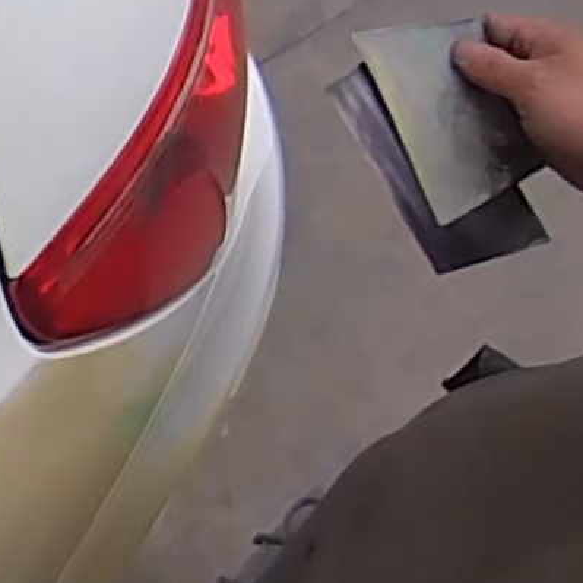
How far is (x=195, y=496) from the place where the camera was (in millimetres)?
1440

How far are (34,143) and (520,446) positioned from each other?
26.3cm

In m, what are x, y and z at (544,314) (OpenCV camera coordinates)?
(0.353, 0.032, 1.556)

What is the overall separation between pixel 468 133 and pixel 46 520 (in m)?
0.32

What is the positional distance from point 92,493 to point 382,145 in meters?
0.26

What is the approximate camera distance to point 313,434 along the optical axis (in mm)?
1481

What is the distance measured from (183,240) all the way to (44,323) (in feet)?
0.58

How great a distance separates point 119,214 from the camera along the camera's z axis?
1.687 ft

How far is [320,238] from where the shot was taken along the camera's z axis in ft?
5.16

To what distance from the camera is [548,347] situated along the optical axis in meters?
1.55

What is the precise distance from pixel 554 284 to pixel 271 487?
48.9 centimetres

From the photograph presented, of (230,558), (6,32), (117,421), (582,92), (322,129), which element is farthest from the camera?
(322,129)

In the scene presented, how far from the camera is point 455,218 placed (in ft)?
2.04

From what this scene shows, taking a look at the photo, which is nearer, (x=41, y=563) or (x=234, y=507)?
(x=41, y=563)

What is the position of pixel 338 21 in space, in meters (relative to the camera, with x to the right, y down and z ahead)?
(0.075, -0.430, 1.719)

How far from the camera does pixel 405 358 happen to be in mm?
1506

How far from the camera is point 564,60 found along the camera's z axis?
1.853 ft

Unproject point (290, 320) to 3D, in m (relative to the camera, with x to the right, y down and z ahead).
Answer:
(-0.002, 0.040, 1.494)

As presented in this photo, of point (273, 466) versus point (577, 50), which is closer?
point (577, 50)

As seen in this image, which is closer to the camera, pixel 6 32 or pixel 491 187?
pixel 6 32

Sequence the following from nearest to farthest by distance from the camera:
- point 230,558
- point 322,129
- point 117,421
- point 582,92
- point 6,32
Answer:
point 6,32 < point 582,92 < point 117,421 < point 230,558 < point 322,129

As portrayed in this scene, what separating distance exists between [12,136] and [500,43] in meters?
0.28

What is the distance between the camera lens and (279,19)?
5.661ft
